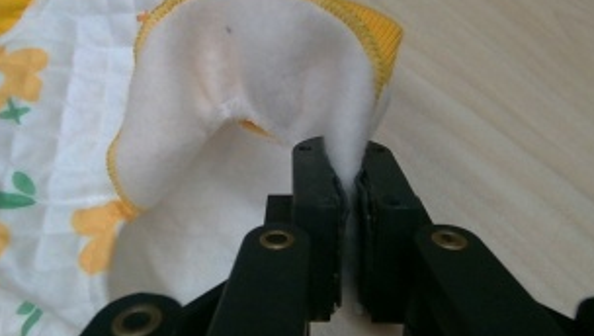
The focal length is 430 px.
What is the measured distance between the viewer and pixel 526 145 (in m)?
0.17

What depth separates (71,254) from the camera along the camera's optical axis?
117 mm

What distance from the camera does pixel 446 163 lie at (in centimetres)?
16.9

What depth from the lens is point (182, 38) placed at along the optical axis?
0.339ft

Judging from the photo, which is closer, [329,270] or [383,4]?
[329,270]

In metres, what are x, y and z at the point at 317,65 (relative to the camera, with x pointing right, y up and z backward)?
(0.005, 0.023, -0.095)

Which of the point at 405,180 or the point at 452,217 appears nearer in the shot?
the point at 405,180

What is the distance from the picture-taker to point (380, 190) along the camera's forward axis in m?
0.08

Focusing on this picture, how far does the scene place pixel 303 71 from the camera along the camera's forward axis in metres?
0.10

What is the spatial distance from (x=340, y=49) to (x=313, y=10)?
0.01 m

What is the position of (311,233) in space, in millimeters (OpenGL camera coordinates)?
(3, -12, -77)

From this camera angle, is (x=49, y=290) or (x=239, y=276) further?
(x=49, y=290)

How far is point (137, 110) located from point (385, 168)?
6.3 centimetres

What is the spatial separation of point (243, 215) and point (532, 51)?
14.5 cm

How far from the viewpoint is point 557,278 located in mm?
154

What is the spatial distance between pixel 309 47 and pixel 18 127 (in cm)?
8.9

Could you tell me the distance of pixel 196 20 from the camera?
10.2 centimetres
